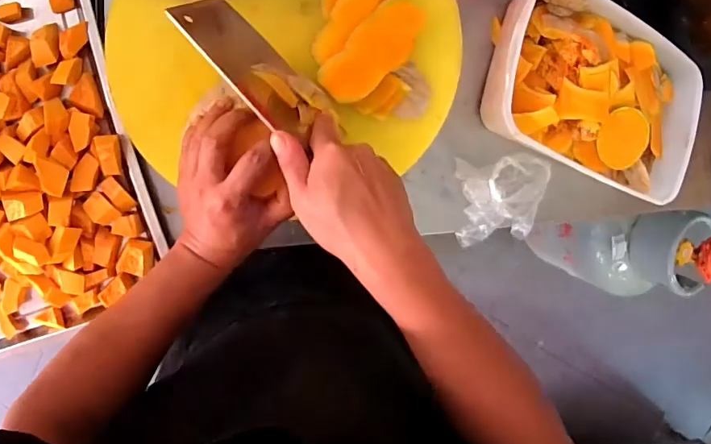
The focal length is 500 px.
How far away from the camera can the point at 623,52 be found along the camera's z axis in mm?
558

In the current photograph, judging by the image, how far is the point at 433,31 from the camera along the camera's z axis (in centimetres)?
55.6

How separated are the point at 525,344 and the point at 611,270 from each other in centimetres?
75.7

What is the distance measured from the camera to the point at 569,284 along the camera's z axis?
1635 mm

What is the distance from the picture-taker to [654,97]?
23.81 inches

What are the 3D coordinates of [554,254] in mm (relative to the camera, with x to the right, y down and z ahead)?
(533, 87, 1259)

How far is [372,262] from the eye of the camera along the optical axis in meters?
0.357

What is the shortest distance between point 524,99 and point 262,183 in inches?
13.48

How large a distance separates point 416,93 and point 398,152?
0.073 meters

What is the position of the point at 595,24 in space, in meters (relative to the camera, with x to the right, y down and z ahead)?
(0.316, -0.256, 0.559)

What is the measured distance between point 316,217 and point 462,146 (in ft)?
1.073

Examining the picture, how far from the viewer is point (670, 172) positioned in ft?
2.015

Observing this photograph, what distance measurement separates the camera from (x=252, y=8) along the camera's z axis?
1.684 feet

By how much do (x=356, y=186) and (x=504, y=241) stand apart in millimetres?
1292

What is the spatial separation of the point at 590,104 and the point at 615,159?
3.58 inches

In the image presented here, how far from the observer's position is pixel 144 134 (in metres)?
0.520

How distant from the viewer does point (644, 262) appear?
1.022 meters

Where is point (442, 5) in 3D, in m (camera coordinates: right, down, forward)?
(0.105, -0.259, 0.550)
